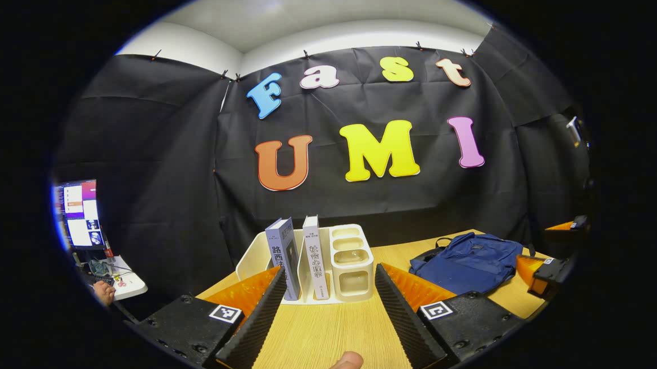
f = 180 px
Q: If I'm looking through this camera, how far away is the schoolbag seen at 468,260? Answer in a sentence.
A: Seen from the camera, the schoolbag seen at 468,260 lies at a depth of 12.7 inches.
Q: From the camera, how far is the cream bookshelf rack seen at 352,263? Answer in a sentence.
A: Relative to the camera, the cream bookshelf rack seen at 352,263 sits at a depth of 14.6 inches.
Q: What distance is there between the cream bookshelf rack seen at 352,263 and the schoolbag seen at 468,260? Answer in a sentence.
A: As the crow flies, the cream bookshelf rack seen at 352,263 to the schoolbag seen at 468,260 is 12.6 inches.
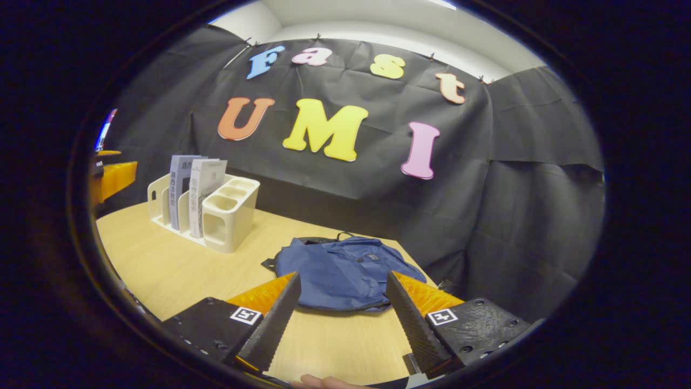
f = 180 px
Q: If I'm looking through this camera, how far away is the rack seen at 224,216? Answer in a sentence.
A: Seen from the camera, the rack seen at 224,216 lies at a depth of 13.5 inches.
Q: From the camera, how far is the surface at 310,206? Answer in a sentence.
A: Relative to the camera, the surface at 310,206 sits at a depth of 32.1 inches.
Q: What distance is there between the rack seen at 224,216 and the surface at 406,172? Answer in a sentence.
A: As the crow flies, the rack seen at 224,216 to the surface at 406,172 is 28.4 inches.
